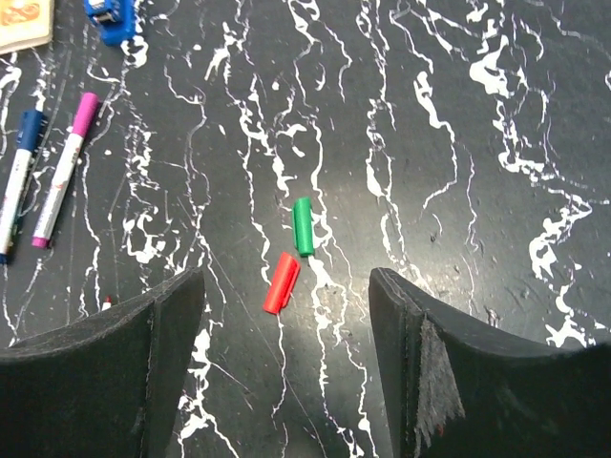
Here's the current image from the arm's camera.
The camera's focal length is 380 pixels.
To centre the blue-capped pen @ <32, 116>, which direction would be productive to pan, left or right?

left

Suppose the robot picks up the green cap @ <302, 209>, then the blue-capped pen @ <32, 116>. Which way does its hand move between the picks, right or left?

left

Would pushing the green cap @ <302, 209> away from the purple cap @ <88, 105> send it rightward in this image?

yes

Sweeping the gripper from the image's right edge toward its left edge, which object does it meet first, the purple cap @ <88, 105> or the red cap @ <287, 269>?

the red cap

